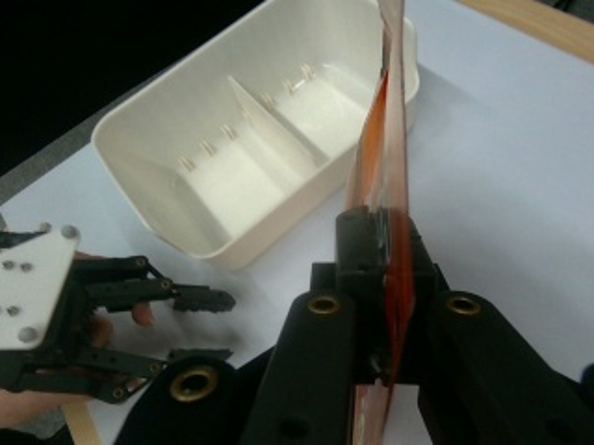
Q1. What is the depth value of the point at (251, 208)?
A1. 364 mm

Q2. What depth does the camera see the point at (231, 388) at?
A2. 58 mm

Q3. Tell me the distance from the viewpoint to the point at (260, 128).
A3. 383 mm

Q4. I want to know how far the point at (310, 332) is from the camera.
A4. 65 mm

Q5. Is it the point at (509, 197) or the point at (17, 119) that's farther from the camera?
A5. the point at (17, 119)

